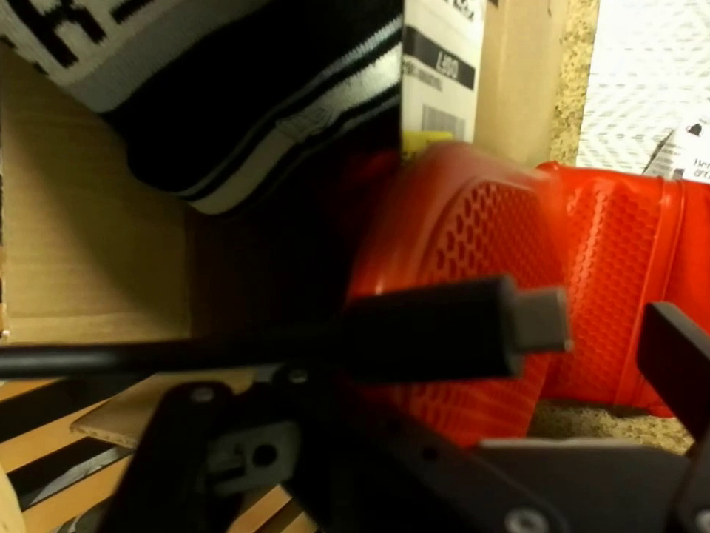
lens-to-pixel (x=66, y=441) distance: 55 cm.
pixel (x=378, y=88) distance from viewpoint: 26 cm.
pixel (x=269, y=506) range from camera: 70 cm.
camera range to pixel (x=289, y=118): 26 cm.
